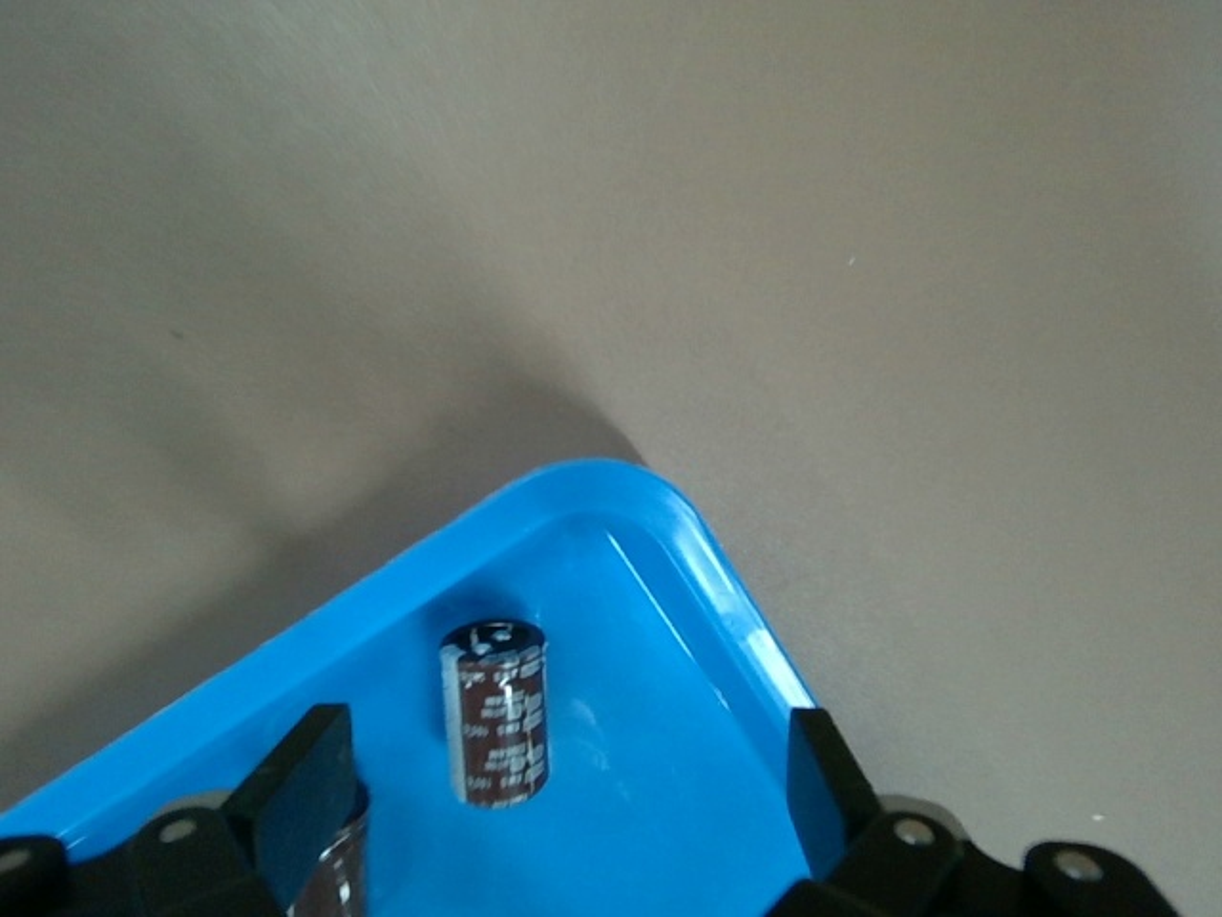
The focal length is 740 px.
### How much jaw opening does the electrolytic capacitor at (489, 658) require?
About 27 mm

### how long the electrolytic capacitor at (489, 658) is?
About 52 mm

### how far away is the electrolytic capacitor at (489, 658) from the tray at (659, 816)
About 96 mm

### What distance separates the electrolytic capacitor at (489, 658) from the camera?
About 202 mm

